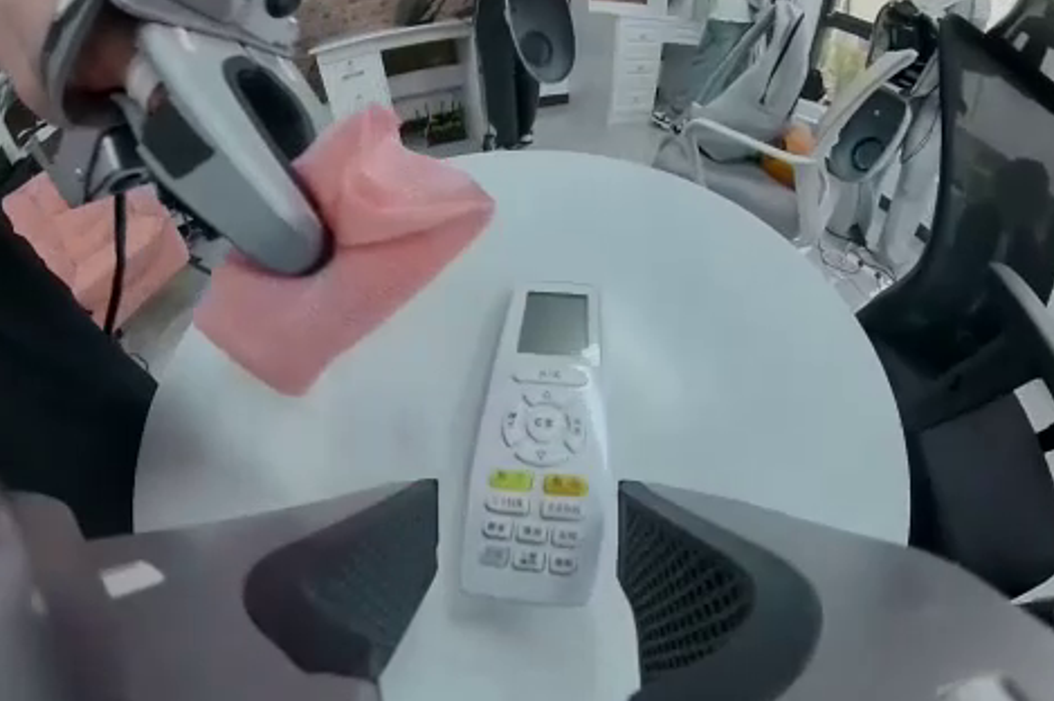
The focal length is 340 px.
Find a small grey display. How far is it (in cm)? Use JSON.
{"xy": [558, 320], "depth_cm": 17.5}
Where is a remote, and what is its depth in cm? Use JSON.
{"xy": [542, 484], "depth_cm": 12.1}
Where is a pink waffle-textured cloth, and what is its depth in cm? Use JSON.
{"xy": [403, 212], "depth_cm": 9.6}
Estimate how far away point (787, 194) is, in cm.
68.6
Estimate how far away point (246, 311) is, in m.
0.09
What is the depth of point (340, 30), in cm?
152.3
